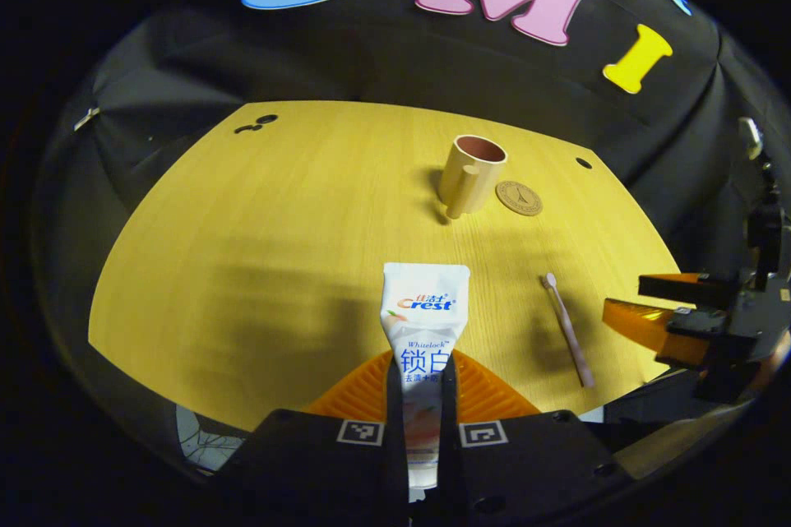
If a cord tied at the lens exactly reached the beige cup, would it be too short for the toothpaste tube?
no
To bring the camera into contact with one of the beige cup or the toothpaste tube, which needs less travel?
the toothpaste tube
